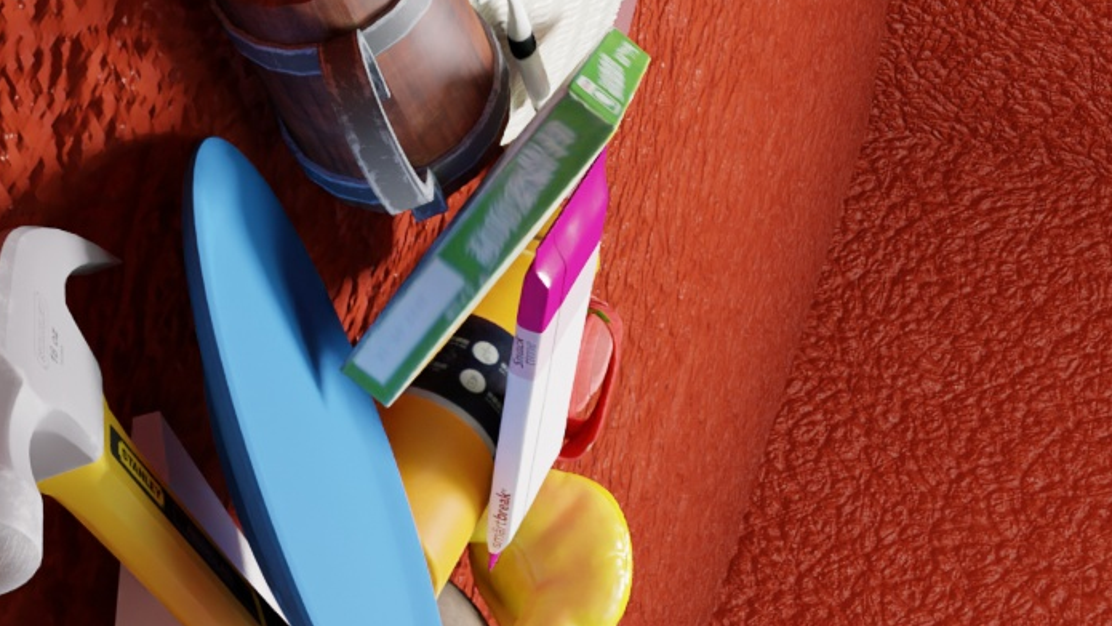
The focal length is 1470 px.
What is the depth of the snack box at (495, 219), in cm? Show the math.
Endpoints: (641, 49), (363, 389)
Physical size ≈ 17.1 cm
Apparent size = √((641 - 363)² + (389 - 49)²) = 439 px
Distance = focal length × physical size / apparent size = 1470 × 17.1 / 439 = 57.3 cm
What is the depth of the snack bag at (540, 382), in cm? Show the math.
Endpoints: (575, 189), (508, 546)
Physical size ≈ 15.0 cm
Apparent size = √((575 - 508)² + (546 - 189)²) = 363 px
Distance = focal length × physical size / apparent size = 1470 × 15.0 / 363 = 60.7 cm
